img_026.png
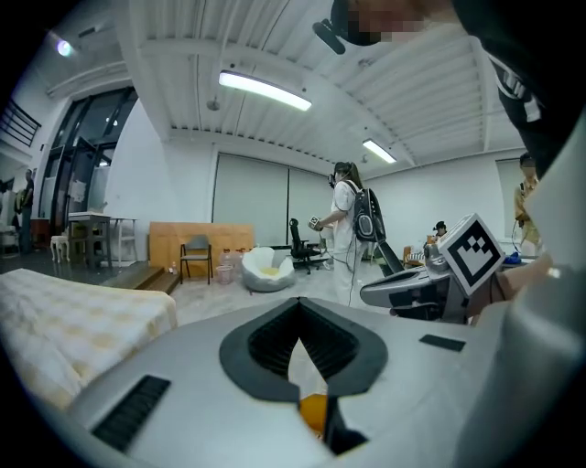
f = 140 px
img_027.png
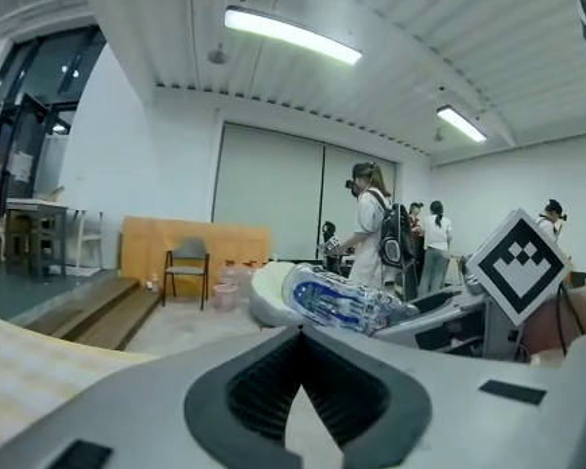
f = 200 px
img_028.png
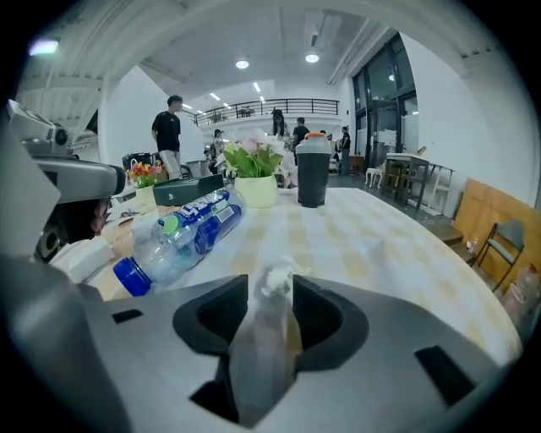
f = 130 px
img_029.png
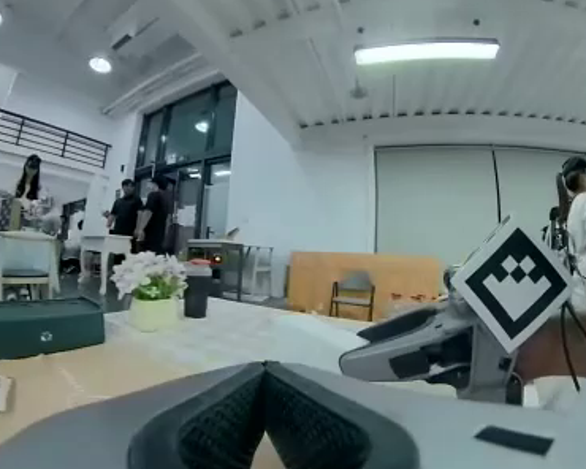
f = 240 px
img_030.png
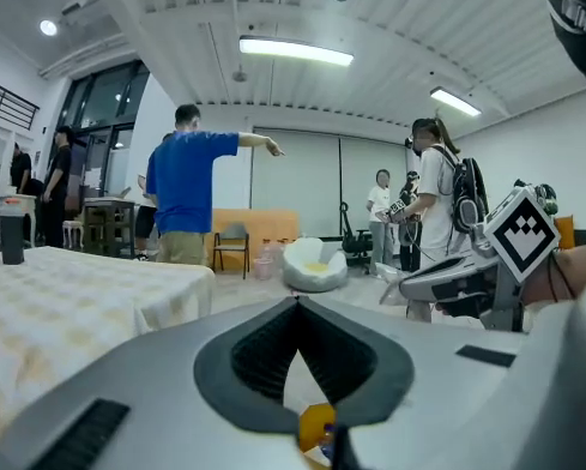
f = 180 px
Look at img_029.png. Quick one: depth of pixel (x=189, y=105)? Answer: 5.10 meters
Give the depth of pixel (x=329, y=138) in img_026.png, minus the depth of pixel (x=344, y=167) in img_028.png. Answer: -1.50 meters
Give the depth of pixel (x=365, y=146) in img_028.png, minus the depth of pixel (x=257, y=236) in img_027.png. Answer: 0.91 meters
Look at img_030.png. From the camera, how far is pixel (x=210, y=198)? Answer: 1.08 meters
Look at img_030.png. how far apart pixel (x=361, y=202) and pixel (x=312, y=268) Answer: 2.01 meters
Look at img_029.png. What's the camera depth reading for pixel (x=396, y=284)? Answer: 2.94 meters
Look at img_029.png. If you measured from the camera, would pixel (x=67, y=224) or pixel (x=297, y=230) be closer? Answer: Pixel (x=297, y=230)
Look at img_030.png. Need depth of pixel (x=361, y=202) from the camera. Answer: 3.46 meters
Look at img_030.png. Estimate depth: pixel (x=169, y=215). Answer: 0.98 meters
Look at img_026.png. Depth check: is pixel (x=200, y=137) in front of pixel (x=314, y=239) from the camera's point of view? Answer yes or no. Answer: Yes
